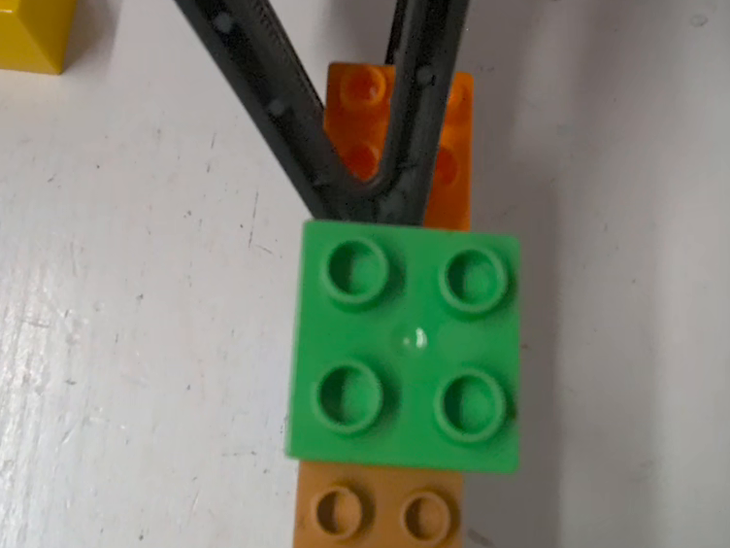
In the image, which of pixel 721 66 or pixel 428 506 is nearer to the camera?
pixel 428 506

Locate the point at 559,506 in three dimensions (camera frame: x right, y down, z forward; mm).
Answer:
(53, 60, 177)

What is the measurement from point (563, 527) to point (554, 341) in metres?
0.048

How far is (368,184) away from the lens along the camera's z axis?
5.00 inches

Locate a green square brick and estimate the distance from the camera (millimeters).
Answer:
(407,340), 98 millimeters

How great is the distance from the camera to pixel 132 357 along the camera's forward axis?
0.181 metres

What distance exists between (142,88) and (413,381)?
0.482 feet

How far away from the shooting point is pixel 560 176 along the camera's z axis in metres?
0.203

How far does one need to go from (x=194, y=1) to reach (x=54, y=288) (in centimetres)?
11.1

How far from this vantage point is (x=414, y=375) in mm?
97

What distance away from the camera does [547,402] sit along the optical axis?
0.185m

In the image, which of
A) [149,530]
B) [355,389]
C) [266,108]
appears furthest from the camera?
[149,530]

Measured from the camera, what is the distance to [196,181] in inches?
7.72

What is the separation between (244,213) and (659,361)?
0.127m

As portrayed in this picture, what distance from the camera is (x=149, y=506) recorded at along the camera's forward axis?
0.171 m

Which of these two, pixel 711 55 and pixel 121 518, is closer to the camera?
pixel 121 518

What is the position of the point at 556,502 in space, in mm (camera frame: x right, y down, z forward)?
(53, 59, 178)

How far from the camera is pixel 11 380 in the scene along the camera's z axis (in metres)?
0.178
